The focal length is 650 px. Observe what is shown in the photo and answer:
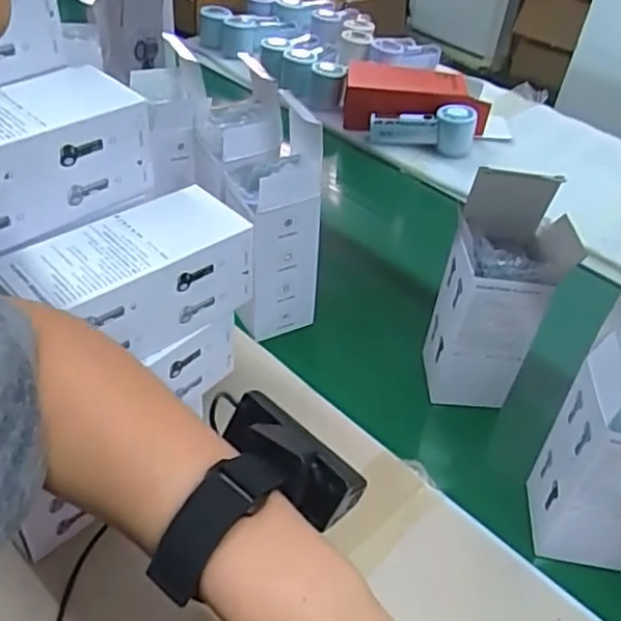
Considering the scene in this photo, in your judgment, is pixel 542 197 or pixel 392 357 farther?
pixel 392 357

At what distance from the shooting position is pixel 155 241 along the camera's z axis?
0.45m

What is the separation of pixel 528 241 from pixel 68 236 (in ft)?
1.27

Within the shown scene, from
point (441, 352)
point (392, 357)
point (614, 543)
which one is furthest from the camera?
point (392, 357)

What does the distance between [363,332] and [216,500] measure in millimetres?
669

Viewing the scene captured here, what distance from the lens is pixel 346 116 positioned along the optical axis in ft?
3.45

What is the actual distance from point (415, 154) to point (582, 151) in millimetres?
269

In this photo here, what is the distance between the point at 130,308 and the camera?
42.5 centimetres

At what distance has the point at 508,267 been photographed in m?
0.54

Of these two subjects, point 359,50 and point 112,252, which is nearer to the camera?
point 112,252

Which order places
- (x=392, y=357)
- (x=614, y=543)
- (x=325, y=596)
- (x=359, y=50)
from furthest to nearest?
(x=359, y=50), (x=392, y=357), (x=614, y=543), (x=325, y=596)

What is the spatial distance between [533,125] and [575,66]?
1.352 ft

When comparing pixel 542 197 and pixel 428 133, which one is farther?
pixel 428 133

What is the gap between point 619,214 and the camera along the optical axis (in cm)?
90.0

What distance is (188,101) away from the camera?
2.225 ft

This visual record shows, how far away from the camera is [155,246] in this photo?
0.44 metres

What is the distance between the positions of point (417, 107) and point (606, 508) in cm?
71.6

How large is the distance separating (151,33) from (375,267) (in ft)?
1.54

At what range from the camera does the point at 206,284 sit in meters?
0.47

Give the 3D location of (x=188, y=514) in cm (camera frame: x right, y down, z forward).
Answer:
(-4.8, 8.0, 25.8)

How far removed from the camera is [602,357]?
47.1 cm

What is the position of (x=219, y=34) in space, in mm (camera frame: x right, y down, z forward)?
(-177, -536, 1272)

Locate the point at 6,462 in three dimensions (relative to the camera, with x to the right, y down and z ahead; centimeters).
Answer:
(-11.7, 5.9, 25.2)
